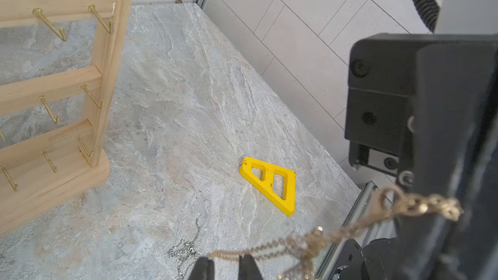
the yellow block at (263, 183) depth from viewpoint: 51 cm
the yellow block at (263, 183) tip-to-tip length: 12 cm
